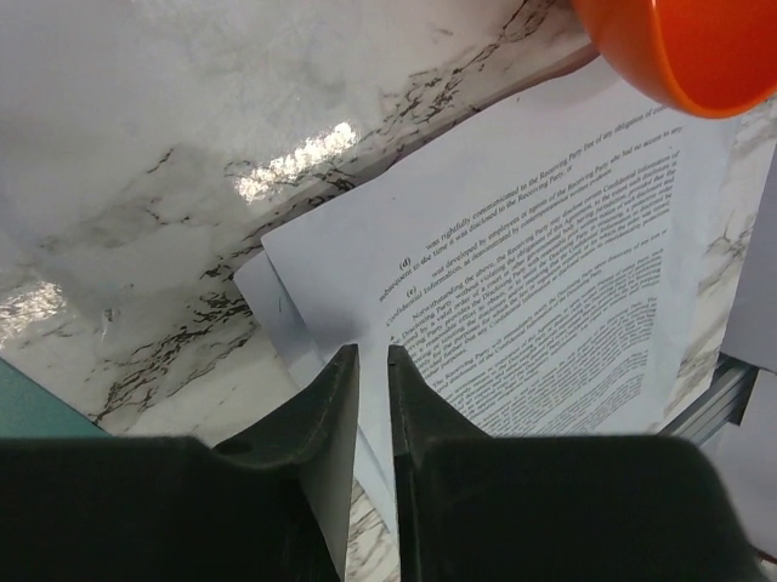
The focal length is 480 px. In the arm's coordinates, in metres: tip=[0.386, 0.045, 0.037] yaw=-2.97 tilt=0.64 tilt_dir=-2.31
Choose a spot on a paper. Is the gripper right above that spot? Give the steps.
Paper: at (527, 251)
Where the gripper would land: (346, 329)
Error right in the image ≈ 0.088 m
Error up in the image ≈ 0.007 m
Image right, in the arm's axes = (cos(yaw), sin(yaw)) = (cos(-2.97), sin(-2.97)) = (-0.985, -0.171)
Image up, in the arm's axes = (-sin(yaw), cos(yaw)) = (0.171, -0.985)
Move = error right × image right + error up × image up = 0.088 × (-0.985, -0.171) + 0.007 × (0.171, -0.985) = (-0.085, -0.022) m
Target = tip + move = (0.386, 0.045) + (-0.085, -0.022) = (0.301, 0.023) m
Length of the move = √((-0.085)² + (-0.022)²) = 0.088 m
Lined up (within 0.02 m)? 0.088 ≥ 0.02, so no
